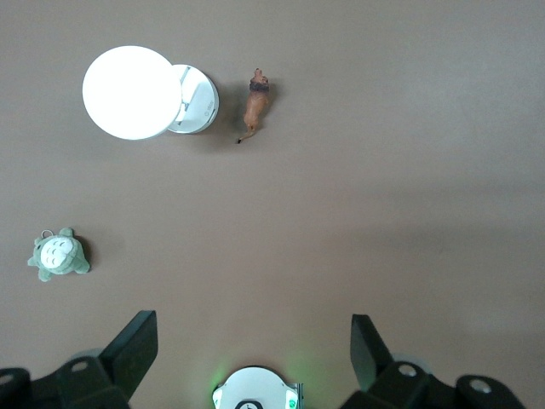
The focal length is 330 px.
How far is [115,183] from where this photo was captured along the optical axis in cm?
65.4

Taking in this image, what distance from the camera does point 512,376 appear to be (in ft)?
2.30

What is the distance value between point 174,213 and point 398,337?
533 millimetres

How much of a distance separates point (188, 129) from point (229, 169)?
10.6cm

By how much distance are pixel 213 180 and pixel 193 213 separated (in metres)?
0.08

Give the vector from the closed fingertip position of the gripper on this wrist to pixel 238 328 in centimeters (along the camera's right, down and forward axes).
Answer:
(-6.7, 19.5, 54.1)

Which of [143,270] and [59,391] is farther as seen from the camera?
[143,270]

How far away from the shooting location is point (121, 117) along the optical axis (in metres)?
0.40

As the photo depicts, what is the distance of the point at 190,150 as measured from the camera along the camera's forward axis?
0.63m

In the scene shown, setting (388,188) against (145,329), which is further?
(388,188)

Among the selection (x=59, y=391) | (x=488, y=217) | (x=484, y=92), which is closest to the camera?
(x=59, y=391)

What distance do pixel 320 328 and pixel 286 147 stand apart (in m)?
0.38

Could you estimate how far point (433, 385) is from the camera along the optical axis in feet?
0.34

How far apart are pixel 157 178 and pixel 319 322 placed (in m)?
0.45

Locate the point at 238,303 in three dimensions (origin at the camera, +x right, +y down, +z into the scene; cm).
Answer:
(-7.8, 20.1, 69.3)

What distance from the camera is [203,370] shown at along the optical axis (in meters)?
0.73

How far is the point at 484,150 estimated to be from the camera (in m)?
0.61

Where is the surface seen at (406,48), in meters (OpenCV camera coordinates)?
(0.233, -0.284, 0.581)

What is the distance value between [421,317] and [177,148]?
0.60m

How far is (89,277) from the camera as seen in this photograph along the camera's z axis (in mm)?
697

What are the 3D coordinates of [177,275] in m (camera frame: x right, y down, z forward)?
(-0.203, 0.141, 0.687)

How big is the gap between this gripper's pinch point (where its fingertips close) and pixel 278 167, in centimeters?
48.9

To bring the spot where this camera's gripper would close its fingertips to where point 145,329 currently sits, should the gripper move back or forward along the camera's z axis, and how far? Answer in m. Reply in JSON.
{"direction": "back", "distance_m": 0.027}

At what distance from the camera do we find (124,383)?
12.0cm

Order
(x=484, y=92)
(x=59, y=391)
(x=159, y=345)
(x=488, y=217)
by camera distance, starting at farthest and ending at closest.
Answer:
1. (x=159, y=345)
2. (x=488, y=217)
3. (x=484, y=92)
4. (x=59, y=391)

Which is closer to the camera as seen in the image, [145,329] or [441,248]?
[145,329]

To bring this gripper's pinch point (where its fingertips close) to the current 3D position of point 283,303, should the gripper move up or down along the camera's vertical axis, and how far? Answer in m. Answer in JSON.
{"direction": "down", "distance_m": 0.137}
